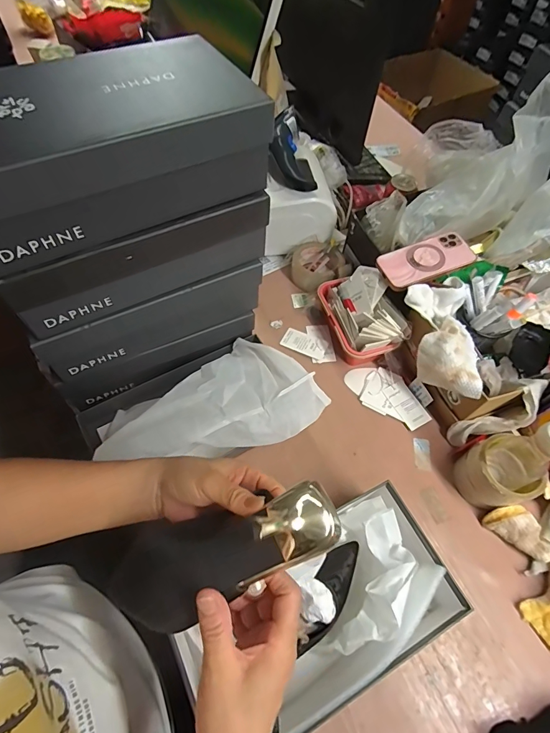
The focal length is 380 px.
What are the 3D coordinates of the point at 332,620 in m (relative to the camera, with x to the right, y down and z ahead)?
(0.066, 0.293, 0.439)

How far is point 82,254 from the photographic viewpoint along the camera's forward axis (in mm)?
379

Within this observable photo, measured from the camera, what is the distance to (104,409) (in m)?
0.570

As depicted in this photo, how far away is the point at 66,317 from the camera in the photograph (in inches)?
16.76

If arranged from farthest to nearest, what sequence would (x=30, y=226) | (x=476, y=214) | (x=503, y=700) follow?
(x=476, y=214)
(x=503, y=700)
(x=30, y=226)

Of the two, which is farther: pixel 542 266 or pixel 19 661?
pixel 542 266

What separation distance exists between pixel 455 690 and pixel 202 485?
40.8 centimetres

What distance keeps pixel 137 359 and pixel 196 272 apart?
0.542ft

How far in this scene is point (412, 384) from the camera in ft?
2.055

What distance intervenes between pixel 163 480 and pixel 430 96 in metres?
2.379

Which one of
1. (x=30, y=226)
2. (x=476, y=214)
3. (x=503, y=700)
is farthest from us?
(x=476, y=214)

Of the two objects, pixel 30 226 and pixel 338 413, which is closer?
pixel 30 226

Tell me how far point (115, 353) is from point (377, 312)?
396 millimetres

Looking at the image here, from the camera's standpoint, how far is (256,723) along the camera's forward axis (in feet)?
0.832

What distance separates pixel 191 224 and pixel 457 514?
52.5cm

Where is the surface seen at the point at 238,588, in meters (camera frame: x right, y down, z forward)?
(-0.027, 0.164, 0.282)

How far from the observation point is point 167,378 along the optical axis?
592 millimetres

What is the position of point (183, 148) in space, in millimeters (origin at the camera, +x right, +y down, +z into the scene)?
(-84, -200, 349)

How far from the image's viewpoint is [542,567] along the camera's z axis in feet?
1.642

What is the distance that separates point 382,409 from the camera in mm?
618

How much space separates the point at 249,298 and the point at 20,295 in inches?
11.22

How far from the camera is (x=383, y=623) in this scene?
1.325 feet
